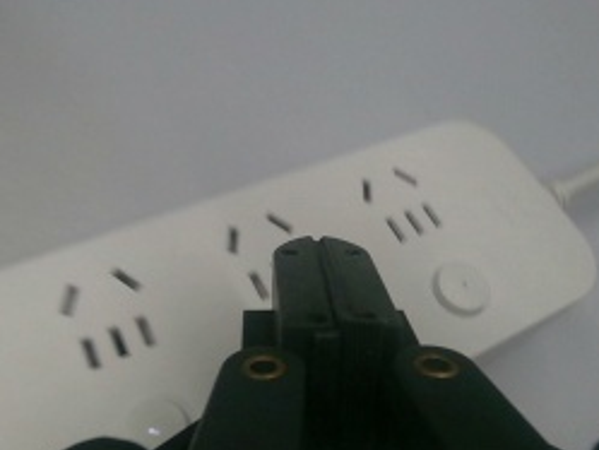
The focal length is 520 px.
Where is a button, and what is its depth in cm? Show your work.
Pixel: (460, 282)
Edges: (434, 288), (489, 288)
Size in pixels = 489 - 434 = 55 px
Real size ≈ 1.5 cm
Distance from the camera = focal length * real size / size in pixels = 520 * 1.5 / 55 = 14.2 cm
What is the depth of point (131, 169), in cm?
18.2
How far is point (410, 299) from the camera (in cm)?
13.3
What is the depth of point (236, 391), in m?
0.065
